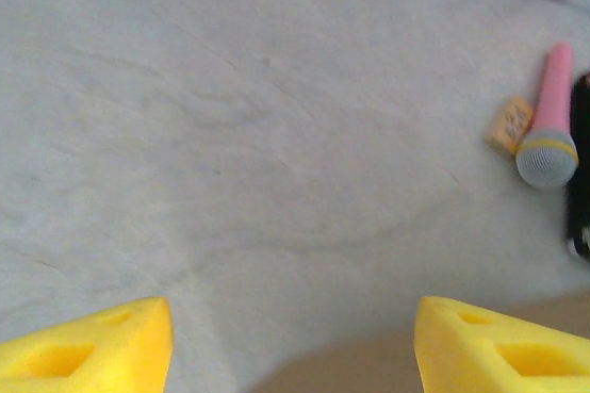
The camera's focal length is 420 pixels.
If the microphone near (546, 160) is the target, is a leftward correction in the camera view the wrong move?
yes
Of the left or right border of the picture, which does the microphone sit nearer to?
right
